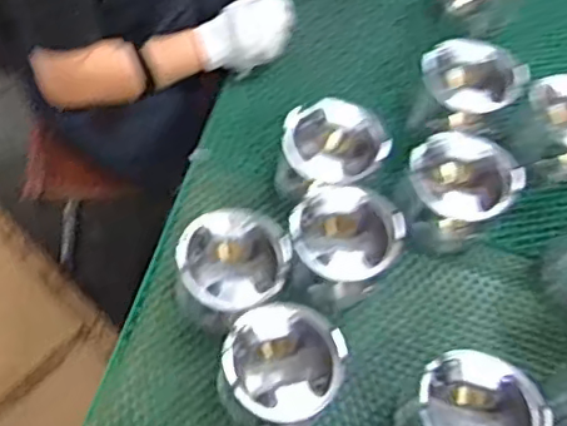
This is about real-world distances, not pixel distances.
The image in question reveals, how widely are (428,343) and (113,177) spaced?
0.67 m

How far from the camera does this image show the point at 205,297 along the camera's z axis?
0.72 m

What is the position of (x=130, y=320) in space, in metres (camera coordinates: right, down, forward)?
(-0.178, 0.123, 0.802)

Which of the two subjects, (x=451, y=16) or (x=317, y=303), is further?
(x=451, y=16)

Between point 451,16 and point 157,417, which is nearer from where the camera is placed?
point 157,417

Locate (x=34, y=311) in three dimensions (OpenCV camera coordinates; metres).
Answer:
(-0.511, 0.202, 1.394)

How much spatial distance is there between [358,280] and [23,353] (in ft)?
2.83

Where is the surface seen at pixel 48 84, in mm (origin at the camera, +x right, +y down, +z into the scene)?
(-312, -170, 891)

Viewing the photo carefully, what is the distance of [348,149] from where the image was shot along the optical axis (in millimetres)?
889

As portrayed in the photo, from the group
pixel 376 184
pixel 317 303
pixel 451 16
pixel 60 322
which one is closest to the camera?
pixel 317 303

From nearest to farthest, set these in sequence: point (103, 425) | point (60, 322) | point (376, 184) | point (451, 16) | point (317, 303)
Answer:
point (103, 425) → point (317, 303) → point (376, 184) → point (451, 16) → point (60, 322)

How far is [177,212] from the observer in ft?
2.89

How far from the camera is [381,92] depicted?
1.01 metres

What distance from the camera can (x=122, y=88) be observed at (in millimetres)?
906

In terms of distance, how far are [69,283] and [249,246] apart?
2.538 feet

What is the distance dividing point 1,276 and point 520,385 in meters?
1.03

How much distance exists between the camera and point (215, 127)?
0.95 m

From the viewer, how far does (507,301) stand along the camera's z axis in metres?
0.90

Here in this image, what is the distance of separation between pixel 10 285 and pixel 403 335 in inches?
34.56

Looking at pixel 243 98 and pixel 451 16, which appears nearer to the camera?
pixel 243 98

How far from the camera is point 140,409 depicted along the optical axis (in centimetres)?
74.2

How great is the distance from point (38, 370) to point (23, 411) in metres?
0.08

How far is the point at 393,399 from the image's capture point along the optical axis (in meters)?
0.81
